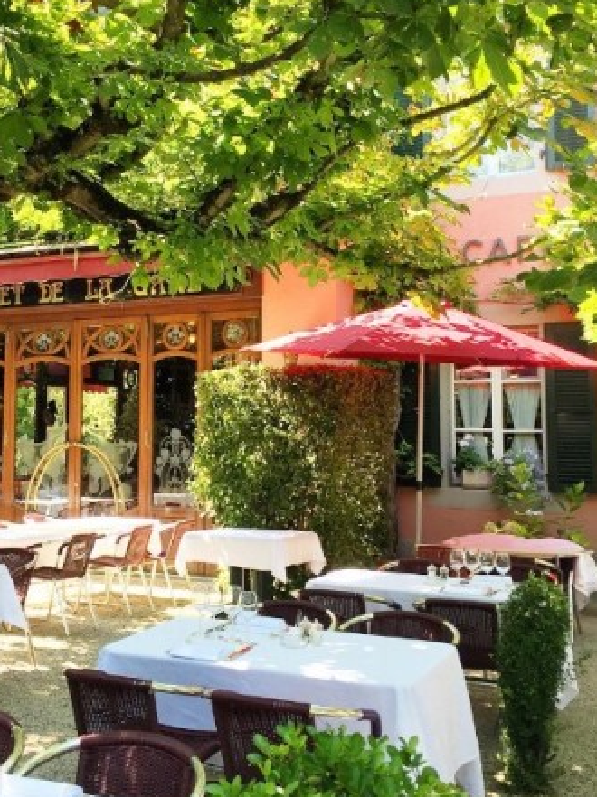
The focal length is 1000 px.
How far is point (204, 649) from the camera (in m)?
4.662
